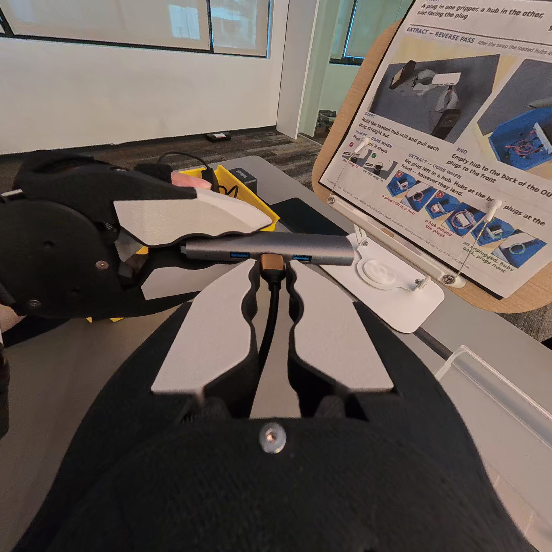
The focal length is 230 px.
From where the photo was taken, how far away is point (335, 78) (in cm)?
345.4

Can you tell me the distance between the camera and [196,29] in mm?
2202

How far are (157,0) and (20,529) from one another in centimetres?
316.1

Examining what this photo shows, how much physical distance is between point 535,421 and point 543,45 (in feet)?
1.415

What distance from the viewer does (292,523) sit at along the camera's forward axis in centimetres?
3.9

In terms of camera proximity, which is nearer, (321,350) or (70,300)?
(321,350)

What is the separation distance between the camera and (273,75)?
2.853m

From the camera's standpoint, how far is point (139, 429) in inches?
2.17

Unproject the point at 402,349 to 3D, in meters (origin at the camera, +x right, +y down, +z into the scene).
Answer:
(0.041, 0.024, 0.075)

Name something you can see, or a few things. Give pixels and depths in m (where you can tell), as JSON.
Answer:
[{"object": "clear plastic box", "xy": [492, 397]}, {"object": "yellow bin", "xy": [251, 196]}, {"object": "slim grey USB hub", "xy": [268, 243], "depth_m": 0.152}, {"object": "USB plug", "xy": [271, 264], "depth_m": 0.139}, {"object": "table", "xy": [59, 373], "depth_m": 0.280}, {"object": "wooden board", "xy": [340, 128], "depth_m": 0.353}]

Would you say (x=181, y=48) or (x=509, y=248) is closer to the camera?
(x=509, y=248)

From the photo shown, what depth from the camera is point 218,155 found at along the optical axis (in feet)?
8.233

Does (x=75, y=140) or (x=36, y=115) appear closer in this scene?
(x=36, y=115)

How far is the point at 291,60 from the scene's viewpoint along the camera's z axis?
273.2cm

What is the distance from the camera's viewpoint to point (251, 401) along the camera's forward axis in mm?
283

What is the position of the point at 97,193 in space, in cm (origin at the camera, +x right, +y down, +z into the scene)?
(-8.6, -4.0, 11.1)

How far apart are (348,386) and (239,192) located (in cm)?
43.8

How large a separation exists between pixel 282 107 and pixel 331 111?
113.6 centimetres
